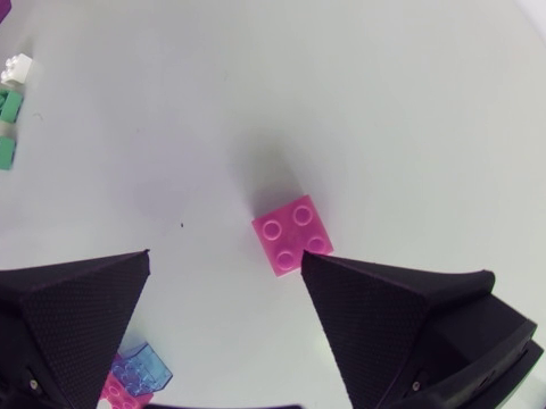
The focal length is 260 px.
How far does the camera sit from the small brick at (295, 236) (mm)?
Close to 127 mm.
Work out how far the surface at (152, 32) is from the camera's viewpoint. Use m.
It's roughly 0.147 m from the lens.
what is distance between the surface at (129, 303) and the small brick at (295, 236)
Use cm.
approx 8.2 cm
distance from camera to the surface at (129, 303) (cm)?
Approximately 8.4 cm.
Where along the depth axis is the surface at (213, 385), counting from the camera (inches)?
5.6 in, roughly.
